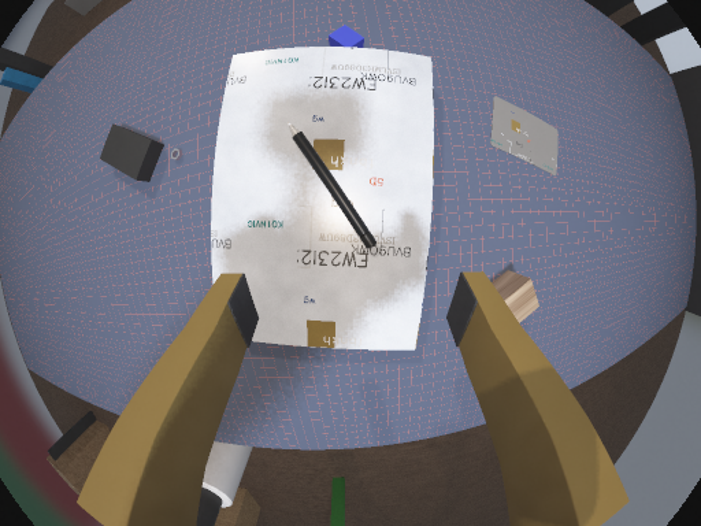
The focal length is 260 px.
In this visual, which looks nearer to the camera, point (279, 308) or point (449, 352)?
point (279, 308)

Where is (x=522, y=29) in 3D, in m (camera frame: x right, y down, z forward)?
(0.198, -0.269, 0.156)

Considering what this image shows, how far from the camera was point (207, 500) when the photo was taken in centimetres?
21.8

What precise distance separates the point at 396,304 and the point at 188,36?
34.0 cm

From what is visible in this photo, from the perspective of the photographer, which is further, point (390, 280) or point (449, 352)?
point (449, 352)

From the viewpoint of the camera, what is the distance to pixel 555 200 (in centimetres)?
19.3

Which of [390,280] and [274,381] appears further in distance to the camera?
[274,381]

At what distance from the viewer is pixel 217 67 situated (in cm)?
16.6

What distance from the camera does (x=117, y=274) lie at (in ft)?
0.650

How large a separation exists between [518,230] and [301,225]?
0.188 m

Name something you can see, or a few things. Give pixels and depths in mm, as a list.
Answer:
- card (523,136): 181 mm
- pen (333,186): 154 mm
- book (297,214): 164 mm
- block (345,39): 153 mm

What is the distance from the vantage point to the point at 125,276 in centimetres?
19.9

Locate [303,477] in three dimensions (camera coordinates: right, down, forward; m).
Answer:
(-0.298, 1.352, 1.197)

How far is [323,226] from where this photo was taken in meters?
0.166

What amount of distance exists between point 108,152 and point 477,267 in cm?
37.2

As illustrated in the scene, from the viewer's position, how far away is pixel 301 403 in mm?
224

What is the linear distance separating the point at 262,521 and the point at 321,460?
1.364 metres

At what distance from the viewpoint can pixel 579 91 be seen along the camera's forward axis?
16.8 centimetres
